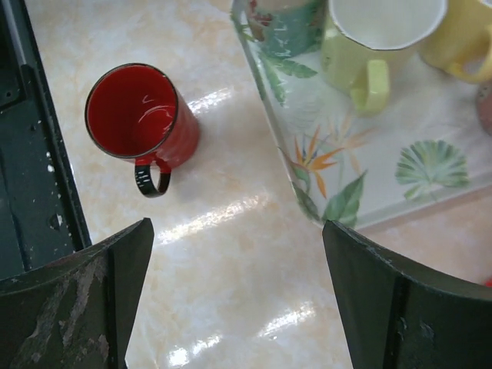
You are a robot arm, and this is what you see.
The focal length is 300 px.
If objects in the photo were listed from top to bottom, which of the yellow-green mug at <371, 36> or the red mug at <141, 122> would come later?
A: the red mug B: the yellow-green mug
-> A: the red mug
To slide the red mug at <141, 122> away from the centre of the photo, which side of it should I push, right or left?
A: left B: right
-> B: right
A gripper starting at the camera moves straight at a fixed speed. Which of the red mug at <141, 122> or the yellow-green mug at <371, 36> takes less time to reach?
A: the red mug B: the yellow-green mug
-> B: the yellow-green mug
Which way should a virtual pan shift the view, left or right, so that the yellow-green mug at <371, 36> drifts toward the centre?
A: right B: left
-> A: right
If a person has spotted the red mug at <141, 122>, is looking rightward in the picture the right advice for finding the yellow-green mug at <371, 36>?
A: no B: yes
-> B: yes
Suppose someone insists the yellow-green mug at <371, 36> is not farther from the camera than the red mug at <141, 122>. Are they right or wrong?
A: right B: wrong
-> A: right
